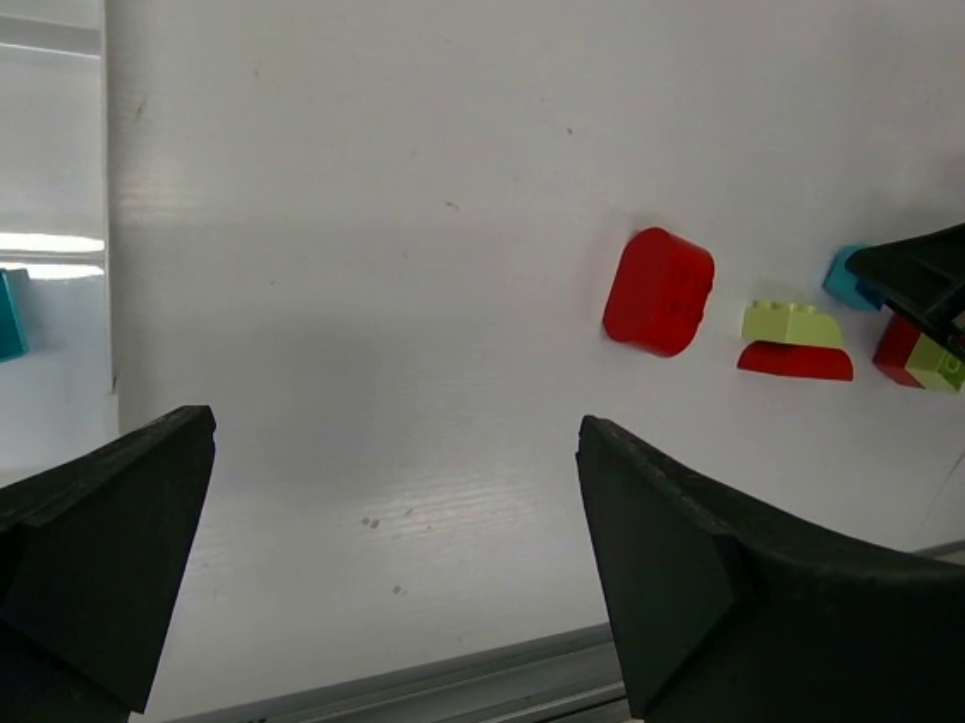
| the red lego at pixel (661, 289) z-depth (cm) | 33.6 |
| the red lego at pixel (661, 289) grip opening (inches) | 1.9 |
